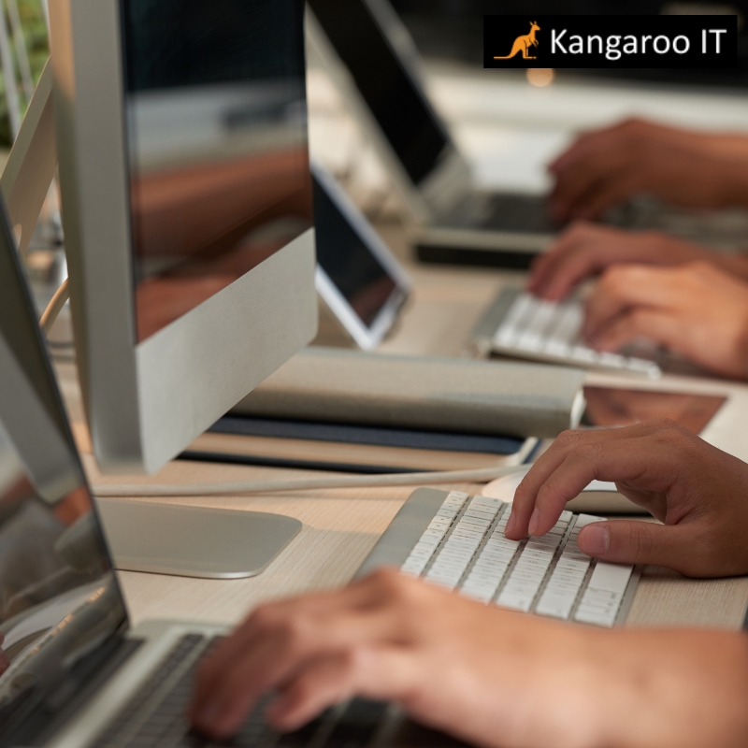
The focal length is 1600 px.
The white cable at (301,483) is roughly 0.4 centimeters across.
The 3D distance between the monitor stand at (138,518) and the white cable at (301,483) comes to 9.8 centimeters.
